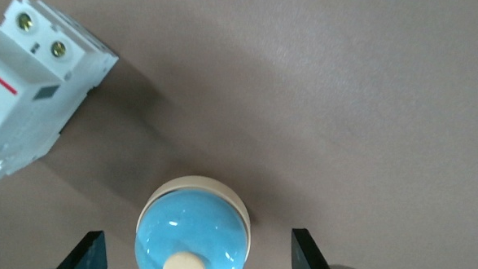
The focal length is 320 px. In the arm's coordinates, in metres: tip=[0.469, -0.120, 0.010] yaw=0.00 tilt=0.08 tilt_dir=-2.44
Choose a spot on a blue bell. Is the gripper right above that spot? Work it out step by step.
Blue bell: pixel (191, 237)
Spot straight below the gripper: (198, 235)
Gap right in the picture ≈ -0.001 m
Gap up in the picture ≈ 0.009 m
Picture right, in the arm's axes = (cos(yaw), sin(yaw)) = (cos(0.00), sin(0.00)) = (1.000, 0.000)
Picture up, in the arm's axes = (-sin(yaw), cos(yaw)) = (0.000, 1.000)
Move = gap right * picture right + gap up * picture up = -0.001 * (1.000, 0.000) + 0.009 * (0.000, 1.000) = (-0.001, 0.009) m
New position = tip + move = (0.469, -0.120) + (-0.001, 0.009) = (0.468, -0.111) m
Distance to move = sqrt((-0.001)^2 + 0.009^2) = 0.009 m
Lined up (within 0.02 m)? 0.009 < 0.02, so yes
